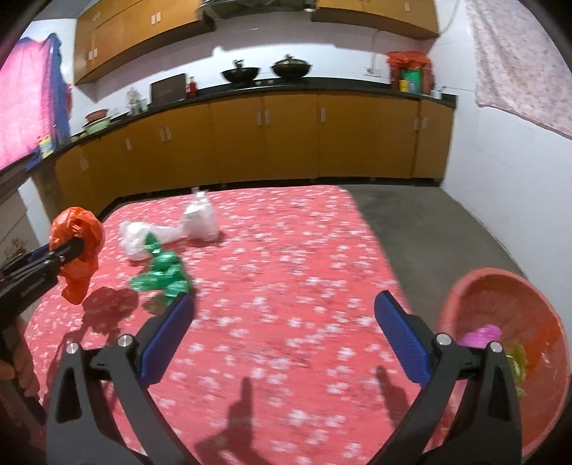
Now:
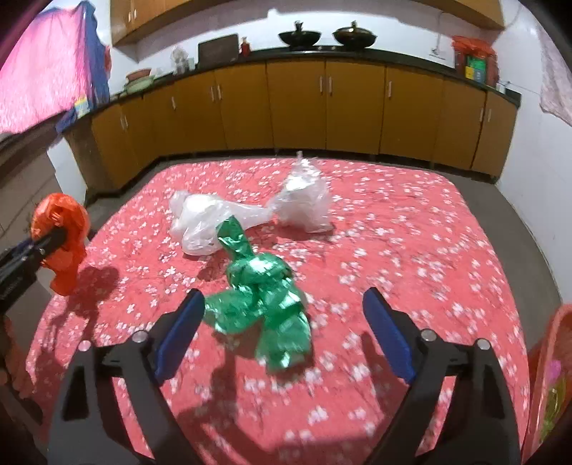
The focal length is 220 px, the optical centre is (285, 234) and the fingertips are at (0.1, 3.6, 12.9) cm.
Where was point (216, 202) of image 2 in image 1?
[146, 226]
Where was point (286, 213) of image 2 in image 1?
[188, 229]
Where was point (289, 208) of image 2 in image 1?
[189, 225]
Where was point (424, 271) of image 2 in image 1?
[288, 257]
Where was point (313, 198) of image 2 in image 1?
[202, 217]
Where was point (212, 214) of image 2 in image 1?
[142, 233]
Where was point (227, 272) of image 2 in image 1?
[148, 265]
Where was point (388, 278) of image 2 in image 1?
[256, 264]
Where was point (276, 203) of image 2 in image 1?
[181, 223]
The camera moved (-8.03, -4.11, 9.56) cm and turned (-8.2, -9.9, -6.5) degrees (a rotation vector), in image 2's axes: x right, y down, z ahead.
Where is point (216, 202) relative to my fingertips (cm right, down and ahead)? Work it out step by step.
Same point in image 1: (146, 226)
Lens distortion: too large to triangulate
Estimated depth: about 19.0 cm
Right of the camera: about -6.2 cm
Down from the camera: about -2.8 cm
Offset = (right, down, depth) - fingertips = (-6.2, -2.8, 19.0) - (0.1, 3.6, 12.9) = (-6.3, -6.4, 6.1) cm
Is that point where the fingertips would close? no
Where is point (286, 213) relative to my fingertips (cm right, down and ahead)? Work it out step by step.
Same point in image 1: (188, 229)
Lens distortion: too large to triangulate
Estimated depth: about 20.3 cm
Right of the camera = (x - centre x) * depth / focal length = (286 - 285) * 20.3 / 220 = 0.1 cm
Down from the camera = (y - centre y) * depth / focal length = (213 - 234) * 20.3 / 220 = -1.9 cm
Offset = (right, down, depth) - fingertips = (0.1, -1.9, 20.3) - (0.1, 3.6, 12.9) = (0.0, -5.5, 7.4) cm
Is that point where the fingertips would close? no
